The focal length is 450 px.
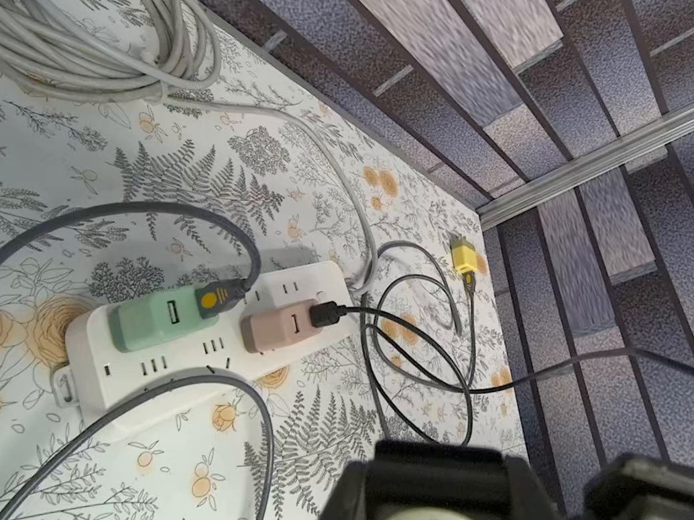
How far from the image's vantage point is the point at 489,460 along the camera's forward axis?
0.092m

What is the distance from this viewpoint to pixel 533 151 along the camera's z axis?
77.8 cm

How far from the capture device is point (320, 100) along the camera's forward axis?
0.607m

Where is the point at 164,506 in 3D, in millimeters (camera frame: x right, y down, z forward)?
(-109, 144, 323)

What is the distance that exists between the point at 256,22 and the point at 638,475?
57.8 centimetres

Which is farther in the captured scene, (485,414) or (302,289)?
(485,414)

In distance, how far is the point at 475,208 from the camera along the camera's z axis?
0.932 meters

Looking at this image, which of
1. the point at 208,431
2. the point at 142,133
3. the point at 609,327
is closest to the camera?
the point at 208,431

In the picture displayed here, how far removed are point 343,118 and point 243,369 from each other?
37.6 cm

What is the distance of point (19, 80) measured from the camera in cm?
33.7

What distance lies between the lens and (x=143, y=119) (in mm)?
400

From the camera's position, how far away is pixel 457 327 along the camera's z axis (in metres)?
0.664

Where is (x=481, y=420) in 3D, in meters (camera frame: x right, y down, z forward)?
(0.193, 0.210, 0.630)

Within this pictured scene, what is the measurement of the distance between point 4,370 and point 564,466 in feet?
2.415

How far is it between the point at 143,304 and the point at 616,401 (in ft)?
2.301

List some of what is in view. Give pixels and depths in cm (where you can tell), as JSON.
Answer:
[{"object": "white power strip", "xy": [182, 350]}, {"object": "green USB adapter", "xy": [159, 319], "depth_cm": 27.8}]

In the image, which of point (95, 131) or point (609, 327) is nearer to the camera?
point (95, 131)

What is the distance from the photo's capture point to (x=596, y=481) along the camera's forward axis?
0.094 metres
